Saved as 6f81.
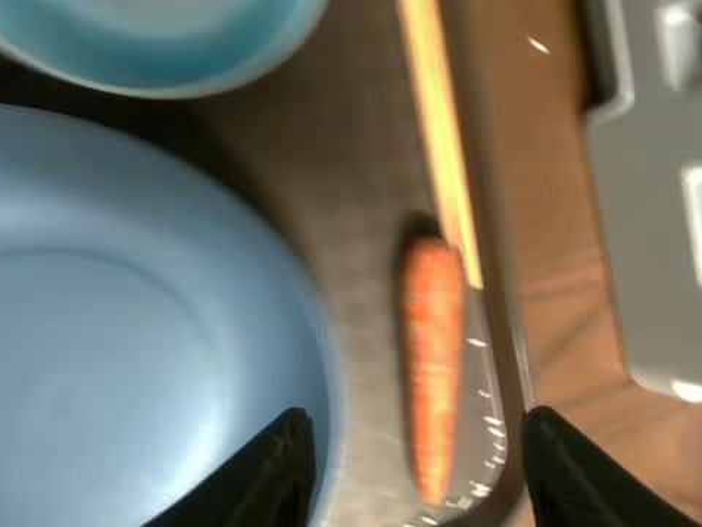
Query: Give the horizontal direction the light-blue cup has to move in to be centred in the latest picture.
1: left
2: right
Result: 2
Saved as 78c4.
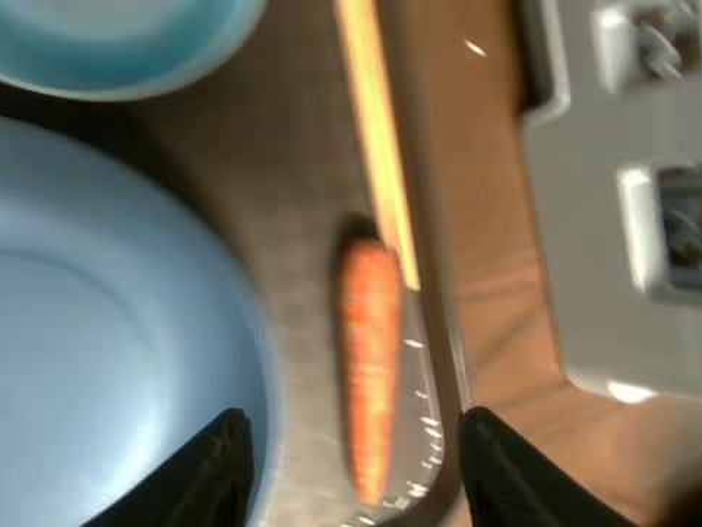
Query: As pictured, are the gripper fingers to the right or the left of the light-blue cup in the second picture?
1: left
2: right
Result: 2
